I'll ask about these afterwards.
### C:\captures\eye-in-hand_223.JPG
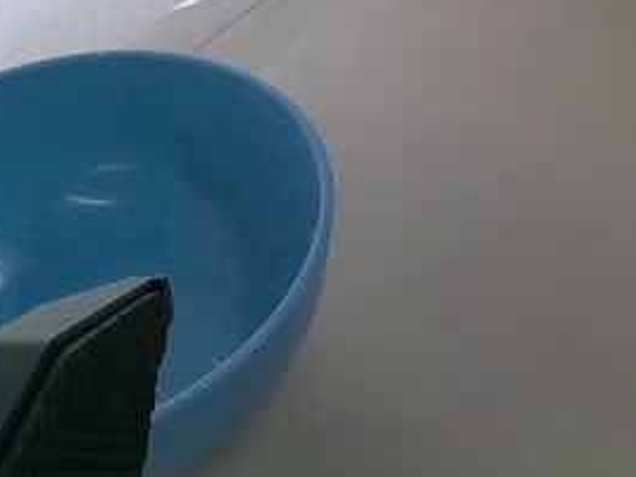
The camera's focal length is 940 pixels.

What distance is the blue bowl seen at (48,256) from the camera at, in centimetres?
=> I'd estimate 26.9 cm.
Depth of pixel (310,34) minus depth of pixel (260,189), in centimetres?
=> Just about 10.8 cm.
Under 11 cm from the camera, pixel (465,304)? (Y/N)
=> N
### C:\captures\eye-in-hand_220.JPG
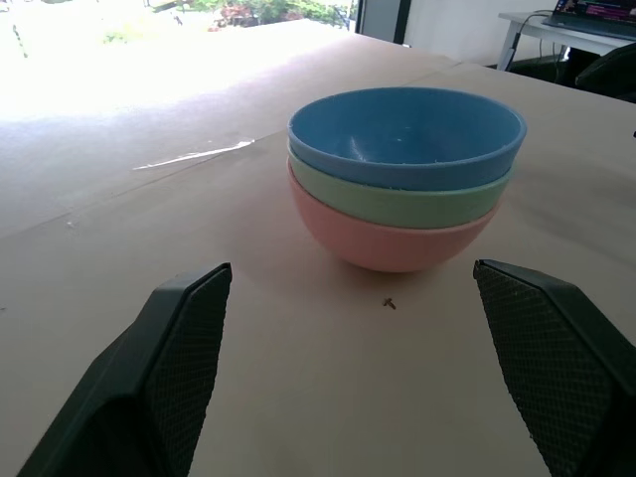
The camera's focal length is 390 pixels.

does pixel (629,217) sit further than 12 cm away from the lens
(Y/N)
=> Y
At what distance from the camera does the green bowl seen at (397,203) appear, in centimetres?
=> Its depth is about 18.3 cm.
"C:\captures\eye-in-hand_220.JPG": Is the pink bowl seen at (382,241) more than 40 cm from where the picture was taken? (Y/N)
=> N
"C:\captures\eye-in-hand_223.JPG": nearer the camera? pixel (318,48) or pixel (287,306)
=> Should be pixel (287,306).
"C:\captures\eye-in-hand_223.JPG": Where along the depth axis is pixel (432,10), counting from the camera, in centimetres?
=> Around 35.3 cm.
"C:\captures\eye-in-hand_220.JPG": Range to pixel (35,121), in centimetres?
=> Pixel (35,121) sits about 41.6 cm away.
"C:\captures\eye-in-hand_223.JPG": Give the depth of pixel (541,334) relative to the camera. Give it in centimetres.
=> The depth is 23.6 cm.
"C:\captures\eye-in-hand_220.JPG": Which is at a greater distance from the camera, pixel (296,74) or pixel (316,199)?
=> Looks like pixel (296,74).
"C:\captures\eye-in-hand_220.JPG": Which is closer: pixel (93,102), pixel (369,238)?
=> Pixel (369,238) is closer to the camera.
